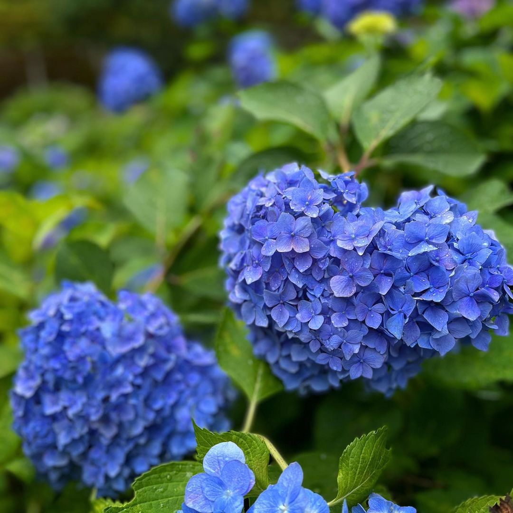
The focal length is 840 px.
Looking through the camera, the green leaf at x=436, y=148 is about 31.0 in away.
